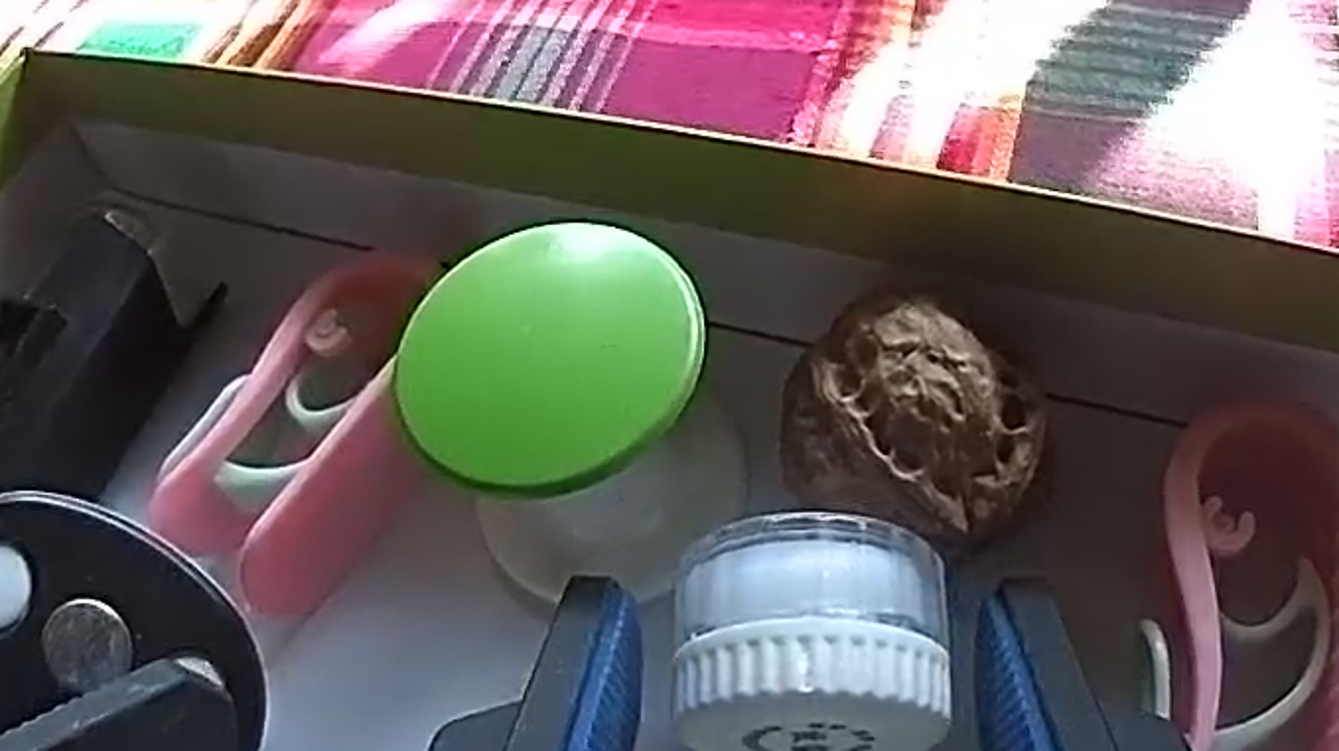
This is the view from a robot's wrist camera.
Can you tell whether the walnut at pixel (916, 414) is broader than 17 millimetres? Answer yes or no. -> Yes.
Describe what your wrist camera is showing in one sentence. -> A gripper with blue pads is positioned around a small white container with a clear top, inside a shallow box that also holds a walnut, a round green-topped object, pink and white pegs and some black items, with a colourful patterned cloth beyond it.
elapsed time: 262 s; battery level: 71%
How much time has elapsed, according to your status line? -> The elapsed time is 262 s.
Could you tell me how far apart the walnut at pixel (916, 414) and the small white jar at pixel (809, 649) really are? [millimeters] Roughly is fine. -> 25 millimetres.
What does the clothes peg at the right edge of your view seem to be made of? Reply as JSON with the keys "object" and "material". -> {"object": "clothes peg", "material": "plastic"}
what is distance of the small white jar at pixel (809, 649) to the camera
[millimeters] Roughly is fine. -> 104 millimetres.
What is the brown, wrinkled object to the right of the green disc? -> It is a walnut in its shell.
